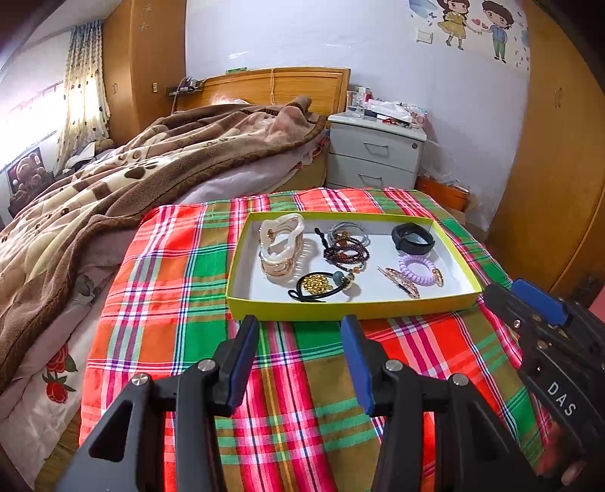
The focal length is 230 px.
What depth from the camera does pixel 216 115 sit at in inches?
42.86

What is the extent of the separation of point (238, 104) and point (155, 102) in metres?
0.909

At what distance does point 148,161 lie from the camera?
0.700 meters

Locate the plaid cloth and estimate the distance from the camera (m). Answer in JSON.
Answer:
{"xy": [170, 288], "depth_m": 0.243}

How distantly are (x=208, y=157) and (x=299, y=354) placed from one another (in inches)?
22.47

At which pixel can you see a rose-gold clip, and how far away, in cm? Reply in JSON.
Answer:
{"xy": [400, 282], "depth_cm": 25.1}

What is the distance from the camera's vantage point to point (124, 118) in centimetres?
128.7

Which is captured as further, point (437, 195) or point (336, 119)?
point (437, 195)

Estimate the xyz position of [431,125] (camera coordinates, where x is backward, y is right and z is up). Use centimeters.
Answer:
(-98.4, 74.2, 75.7)

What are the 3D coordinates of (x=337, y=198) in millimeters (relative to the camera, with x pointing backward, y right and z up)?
(-388, 66, 106)

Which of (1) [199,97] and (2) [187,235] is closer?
(2) [187,235]

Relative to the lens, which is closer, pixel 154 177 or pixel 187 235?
pixel 187 235

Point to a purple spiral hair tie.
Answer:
[417,267]

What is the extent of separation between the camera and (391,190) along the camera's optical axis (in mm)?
440

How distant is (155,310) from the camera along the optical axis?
0.218m

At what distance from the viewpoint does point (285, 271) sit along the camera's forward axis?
246 mm

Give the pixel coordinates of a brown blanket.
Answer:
[132, 178]

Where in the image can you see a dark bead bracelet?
(345, 256)

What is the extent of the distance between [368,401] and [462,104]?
1462 millimetres

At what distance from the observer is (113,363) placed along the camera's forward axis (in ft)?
0.528

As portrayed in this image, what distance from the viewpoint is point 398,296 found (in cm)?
24.2

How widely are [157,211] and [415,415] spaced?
1.449 ft

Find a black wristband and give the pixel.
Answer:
(411, 238)
